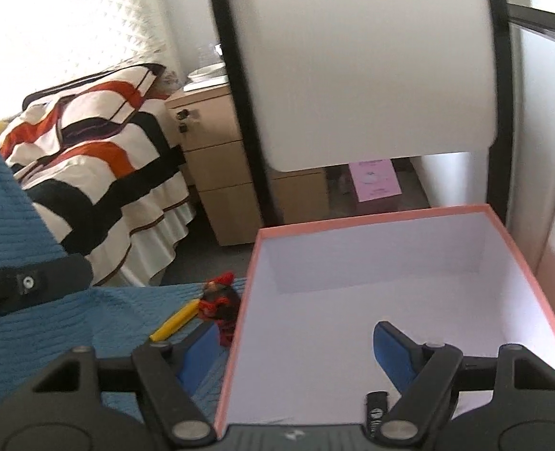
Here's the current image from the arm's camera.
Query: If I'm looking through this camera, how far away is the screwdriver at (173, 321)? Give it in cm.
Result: Approximately 49.5 cm.
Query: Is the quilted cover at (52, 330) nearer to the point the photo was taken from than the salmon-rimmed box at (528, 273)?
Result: No
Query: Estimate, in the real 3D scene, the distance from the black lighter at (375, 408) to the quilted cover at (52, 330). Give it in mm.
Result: 527 mm or so.
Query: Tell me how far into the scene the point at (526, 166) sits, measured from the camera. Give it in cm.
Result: 35.4 cm, roughly.
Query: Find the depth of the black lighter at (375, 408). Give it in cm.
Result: I'd estimate 32.3 cm.
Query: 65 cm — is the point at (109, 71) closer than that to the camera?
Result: No
